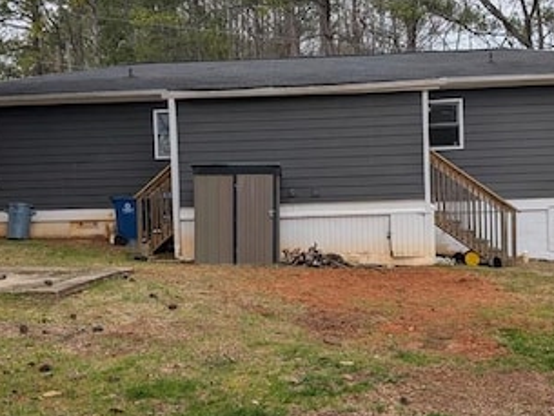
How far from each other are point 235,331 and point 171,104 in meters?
5.82

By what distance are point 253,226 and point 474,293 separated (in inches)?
144

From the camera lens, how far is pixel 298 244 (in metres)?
10.8

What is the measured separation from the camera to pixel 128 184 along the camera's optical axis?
13.0m

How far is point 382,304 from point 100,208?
24.1 ft

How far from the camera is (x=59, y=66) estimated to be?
83.0 ft

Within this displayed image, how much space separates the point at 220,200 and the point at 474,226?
403cm

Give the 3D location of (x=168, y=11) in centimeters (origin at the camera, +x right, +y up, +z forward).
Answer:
(-378, 680, 2454)

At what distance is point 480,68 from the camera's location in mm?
12823

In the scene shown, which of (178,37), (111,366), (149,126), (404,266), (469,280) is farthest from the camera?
(178,37)

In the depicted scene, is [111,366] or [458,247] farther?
[458,247]

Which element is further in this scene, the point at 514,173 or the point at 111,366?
the point at 514,173

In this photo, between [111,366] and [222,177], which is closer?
[111,366]

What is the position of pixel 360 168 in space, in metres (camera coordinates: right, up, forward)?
(1.29, 0.61, 10.84)

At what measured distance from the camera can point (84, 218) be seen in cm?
1304

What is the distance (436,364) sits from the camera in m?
4.92

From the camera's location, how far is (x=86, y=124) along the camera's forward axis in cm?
1307

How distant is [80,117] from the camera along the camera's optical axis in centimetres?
1308

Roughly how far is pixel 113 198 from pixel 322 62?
557cm

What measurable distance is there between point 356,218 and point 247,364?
6.18 m

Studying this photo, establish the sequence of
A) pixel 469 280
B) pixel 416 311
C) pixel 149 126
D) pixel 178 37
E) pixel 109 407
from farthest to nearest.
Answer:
1. pixel 178 37
2. pixel 149 126
3. pixel 469 280
4. pixel 416 311
5. pixel 109 407

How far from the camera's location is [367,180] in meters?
10.8

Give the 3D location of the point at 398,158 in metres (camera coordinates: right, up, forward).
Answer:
(1.86, 0.75, 10.73)
